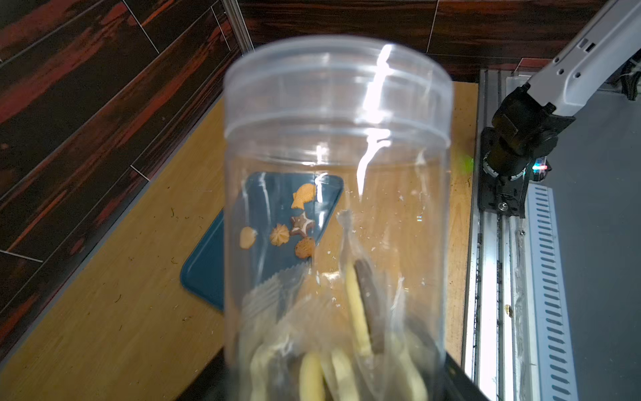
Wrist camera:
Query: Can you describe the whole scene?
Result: A clear plastic jar holding wrapped, pale stick-like items fills the middle of the view. Behind it, a blue tray with several small brown pieces rests on a wooden surface, with dark wood-look panels beyond. On the right are a metal rail, a perforated strip and part of a white and black robot arm.
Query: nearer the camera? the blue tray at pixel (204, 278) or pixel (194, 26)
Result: the blue tray at pixel (204, 278)
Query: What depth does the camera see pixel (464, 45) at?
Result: around 0.571 m
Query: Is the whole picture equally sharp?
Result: No, the close-up container looks soft and blurry, especially near its top.
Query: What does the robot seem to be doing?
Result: It seems to be holding or handling a clear jar of wrapped snacks above a table.
